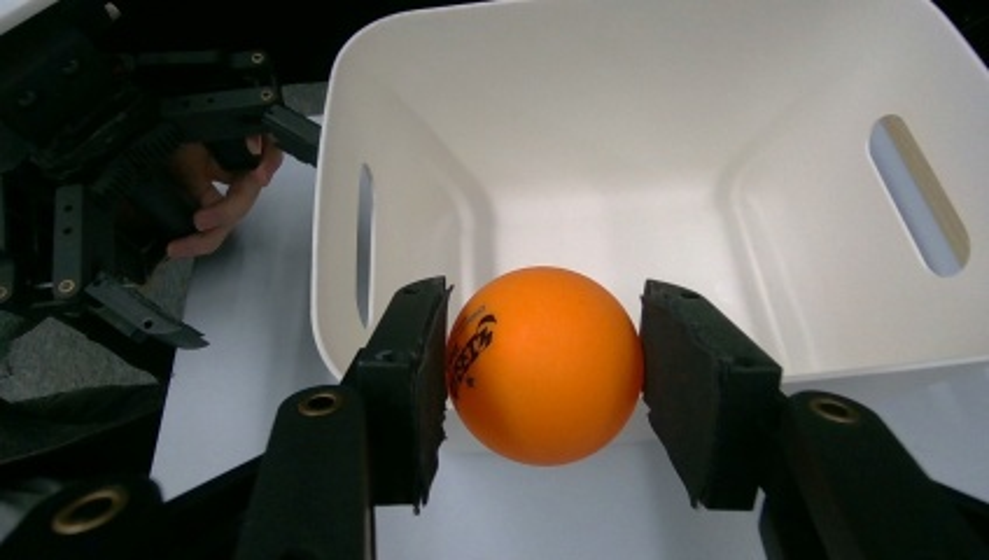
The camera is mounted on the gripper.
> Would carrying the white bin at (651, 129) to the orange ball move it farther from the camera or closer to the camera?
closer
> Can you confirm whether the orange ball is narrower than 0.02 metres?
no
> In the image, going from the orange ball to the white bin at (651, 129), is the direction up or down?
up
